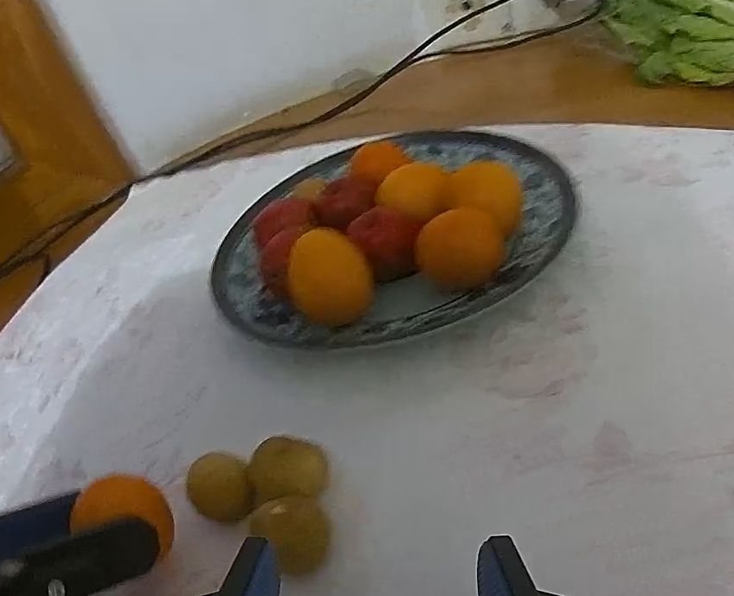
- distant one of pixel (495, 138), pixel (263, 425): pixel (495, 138)
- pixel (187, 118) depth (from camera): 500 millimeters
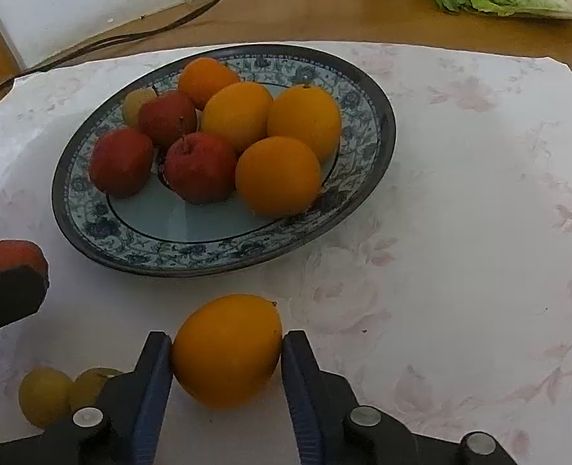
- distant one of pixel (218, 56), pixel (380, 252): pixel (218, 56)
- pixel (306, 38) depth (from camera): 292 millimeters
